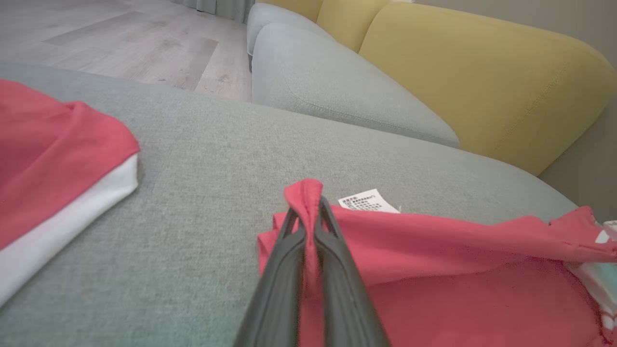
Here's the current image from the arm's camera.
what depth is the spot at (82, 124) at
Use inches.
Roughly 5.3 inches from the viewpoint.
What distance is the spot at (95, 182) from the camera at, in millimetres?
I'd estimate 125 millimetres.
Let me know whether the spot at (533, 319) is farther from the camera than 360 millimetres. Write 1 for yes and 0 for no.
0
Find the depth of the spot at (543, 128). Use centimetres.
It's about 60.9 centimetres away.
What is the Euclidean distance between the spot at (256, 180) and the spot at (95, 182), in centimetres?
Straight line: 9.5 centimetres.
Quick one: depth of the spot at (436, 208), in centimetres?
About 22.8 centimetres.
